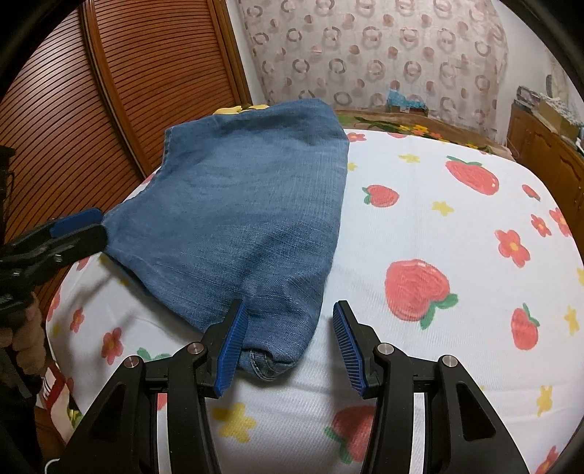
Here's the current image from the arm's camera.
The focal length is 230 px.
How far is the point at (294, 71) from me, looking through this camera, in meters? 1.495 m
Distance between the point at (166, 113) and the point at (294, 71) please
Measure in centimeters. 139.5 cm
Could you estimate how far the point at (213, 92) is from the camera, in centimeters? 84.2 cm
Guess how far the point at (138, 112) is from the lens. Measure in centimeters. 55.0 cm
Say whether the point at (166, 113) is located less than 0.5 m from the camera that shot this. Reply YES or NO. NO
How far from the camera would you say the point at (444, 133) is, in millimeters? 870 mm
